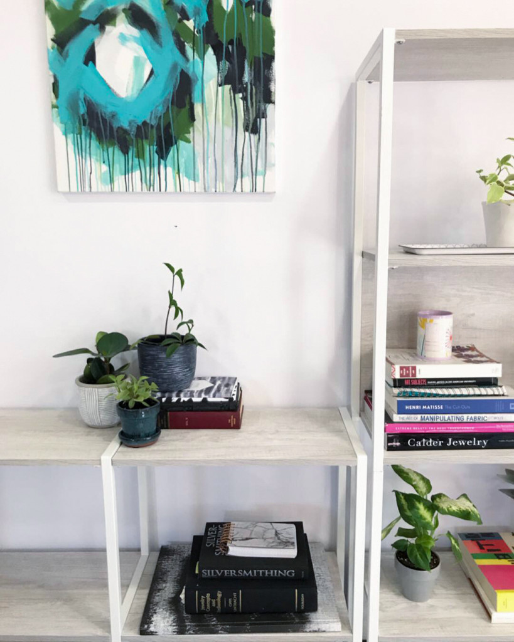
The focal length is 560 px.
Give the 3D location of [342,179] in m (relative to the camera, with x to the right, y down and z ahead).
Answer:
(0.25, -0.41, 1.61)

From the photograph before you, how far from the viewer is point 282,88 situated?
1573mm

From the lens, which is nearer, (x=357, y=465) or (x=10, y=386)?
(x=357, y=465)

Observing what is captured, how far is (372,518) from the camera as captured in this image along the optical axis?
1.36 m

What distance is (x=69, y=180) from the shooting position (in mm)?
1590

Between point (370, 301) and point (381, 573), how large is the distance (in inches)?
31.7

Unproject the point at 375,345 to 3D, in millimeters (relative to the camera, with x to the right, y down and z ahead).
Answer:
(276, 58, 1301)

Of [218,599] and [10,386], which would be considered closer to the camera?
[218,599]

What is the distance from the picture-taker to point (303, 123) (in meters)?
1.58

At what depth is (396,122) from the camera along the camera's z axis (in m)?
1.58

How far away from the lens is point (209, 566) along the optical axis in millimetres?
1437

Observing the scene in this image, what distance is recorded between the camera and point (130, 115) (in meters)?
1.56

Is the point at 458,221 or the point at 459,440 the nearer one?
the point at 459,440

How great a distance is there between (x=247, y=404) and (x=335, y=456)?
463 millimetres

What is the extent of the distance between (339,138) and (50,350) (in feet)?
3.49

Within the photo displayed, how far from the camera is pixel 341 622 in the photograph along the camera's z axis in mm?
1420

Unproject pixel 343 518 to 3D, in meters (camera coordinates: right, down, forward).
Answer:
(0.27, 0.61, 1.73)

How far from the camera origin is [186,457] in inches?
52.2

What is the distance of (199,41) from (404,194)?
710 mm

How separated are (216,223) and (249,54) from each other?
18.4 inches

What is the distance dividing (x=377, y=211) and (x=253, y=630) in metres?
1.07
